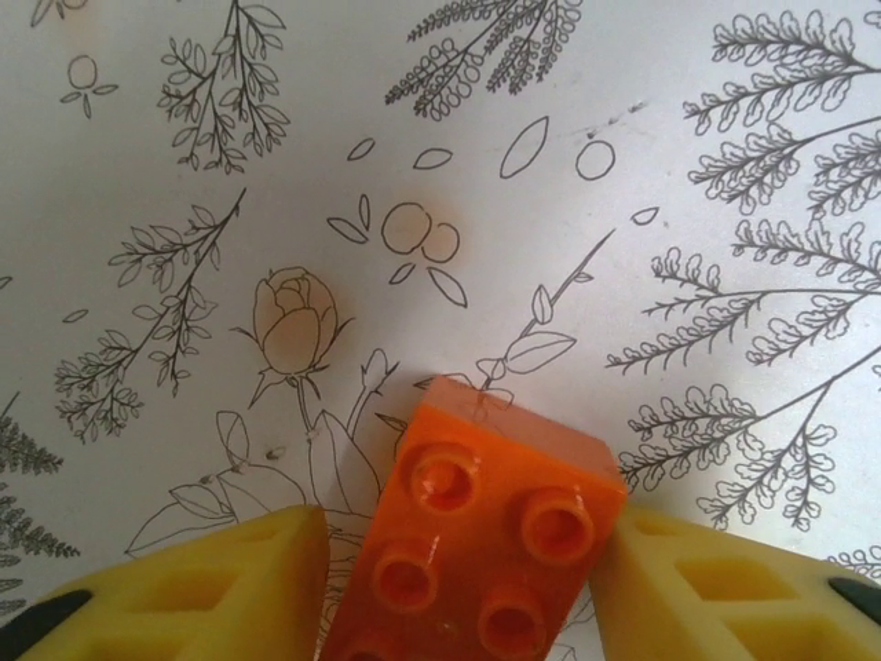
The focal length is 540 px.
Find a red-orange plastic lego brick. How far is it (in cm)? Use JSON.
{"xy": [503, 499], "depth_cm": 7.6}
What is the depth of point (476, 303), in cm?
9.0
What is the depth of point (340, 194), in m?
0.091
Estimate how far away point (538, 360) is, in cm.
9.0
